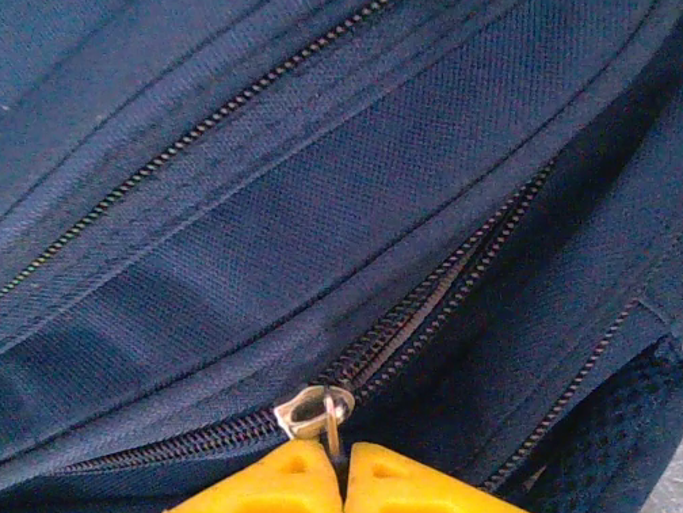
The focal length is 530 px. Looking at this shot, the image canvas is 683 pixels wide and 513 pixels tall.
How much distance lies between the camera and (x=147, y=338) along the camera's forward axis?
107 mm

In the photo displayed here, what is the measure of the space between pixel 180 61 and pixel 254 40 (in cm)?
1.4

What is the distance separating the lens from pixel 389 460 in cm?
8.2

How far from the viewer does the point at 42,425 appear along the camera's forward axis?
115mm

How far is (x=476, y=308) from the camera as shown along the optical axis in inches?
4.43

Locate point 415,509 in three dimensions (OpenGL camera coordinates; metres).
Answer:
(0.010, -0.034, -0.070)

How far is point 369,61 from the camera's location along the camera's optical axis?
88 mm

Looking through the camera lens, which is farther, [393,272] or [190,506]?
[393,272]

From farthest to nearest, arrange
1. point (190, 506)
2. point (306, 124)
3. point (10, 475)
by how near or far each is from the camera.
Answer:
point (10, 475) > point (306, 124) > point (190, 506)

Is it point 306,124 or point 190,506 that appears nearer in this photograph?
point 190,506

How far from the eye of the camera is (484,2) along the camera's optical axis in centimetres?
8.9

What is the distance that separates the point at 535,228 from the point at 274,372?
6.1 cm

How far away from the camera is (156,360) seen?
4.22 inches

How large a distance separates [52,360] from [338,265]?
0.065 meters

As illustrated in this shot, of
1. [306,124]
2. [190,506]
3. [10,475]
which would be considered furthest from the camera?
[10,475]

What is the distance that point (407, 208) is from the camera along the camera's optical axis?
3.83 inches

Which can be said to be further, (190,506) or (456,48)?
(456,48)

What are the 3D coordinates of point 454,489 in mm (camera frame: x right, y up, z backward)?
(16, -32, -72)

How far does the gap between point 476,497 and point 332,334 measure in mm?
41

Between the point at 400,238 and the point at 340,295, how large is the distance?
0.050ft

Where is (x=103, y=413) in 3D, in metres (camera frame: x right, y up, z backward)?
(-0.050, -0.033, -0.110)

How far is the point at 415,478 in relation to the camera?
0.247ft

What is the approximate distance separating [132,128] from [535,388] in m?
0.091
